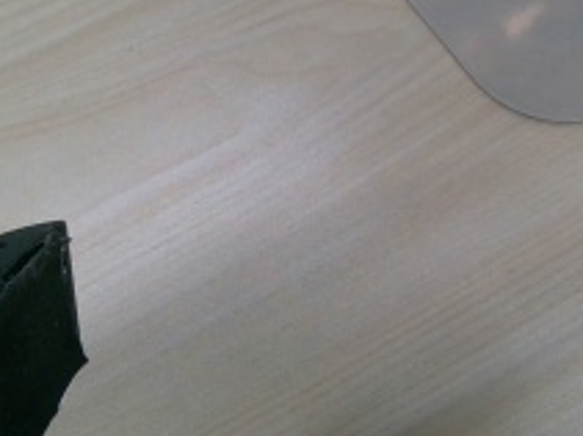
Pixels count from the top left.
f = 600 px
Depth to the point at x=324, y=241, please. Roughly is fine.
roughly 16 cm
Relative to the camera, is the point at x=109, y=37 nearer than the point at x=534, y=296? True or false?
false
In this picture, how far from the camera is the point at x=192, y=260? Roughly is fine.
roughly 16 cm
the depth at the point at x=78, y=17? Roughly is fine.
roughly 19 cm
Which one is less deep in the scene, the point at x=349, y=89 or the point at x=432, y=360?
the point at x=432, y=360
